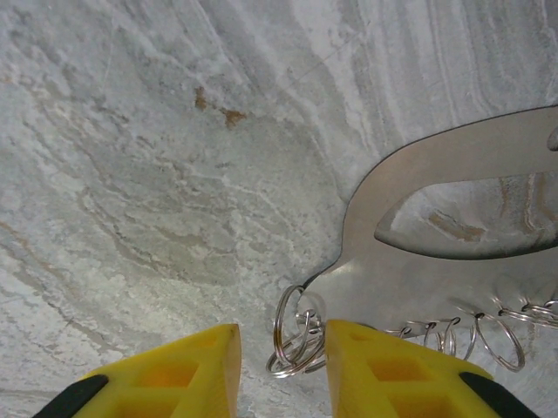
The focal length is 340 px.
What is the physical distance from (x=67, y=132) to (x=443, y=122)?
8.6 centimetres

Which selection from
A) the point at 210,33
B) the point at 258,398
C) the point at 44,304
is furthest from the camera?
the point at 258,398

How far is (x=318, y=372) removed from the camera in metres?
0.14

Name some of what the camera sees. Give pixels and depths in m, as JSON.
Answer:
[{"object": "metal plate", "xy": [436, 262], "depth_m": 0.112}]

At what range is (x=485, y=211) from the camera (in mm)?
104

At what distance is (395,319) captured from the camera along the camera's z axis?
126mm

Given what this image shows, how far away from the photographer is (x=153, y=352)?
7.4 centimetres

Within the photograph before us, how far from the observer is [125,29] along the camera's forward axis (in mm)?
62

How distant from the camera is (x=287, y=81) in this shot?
0.237 ft

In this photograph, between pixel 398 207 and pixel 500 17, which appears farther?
pixel 398 207

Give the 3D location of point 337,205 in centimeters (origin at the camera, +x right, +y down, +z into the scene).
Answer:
(1.6, -0.1, 9.3)

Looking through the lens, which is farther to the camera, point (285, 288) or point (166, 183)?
point (285, 288)

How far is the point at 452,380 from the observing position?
0.200 feet

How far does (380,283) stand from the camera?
0.11 meters

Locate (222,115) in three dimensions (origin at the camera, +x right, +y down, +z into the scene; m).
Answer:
(-0.012, -0.020, 0.074)

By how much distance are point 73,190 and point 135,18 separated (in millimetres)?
40

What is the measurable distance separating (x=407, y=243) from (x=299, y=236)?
0.117ft

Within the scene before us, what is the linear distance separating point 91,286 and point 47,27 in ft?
0.21
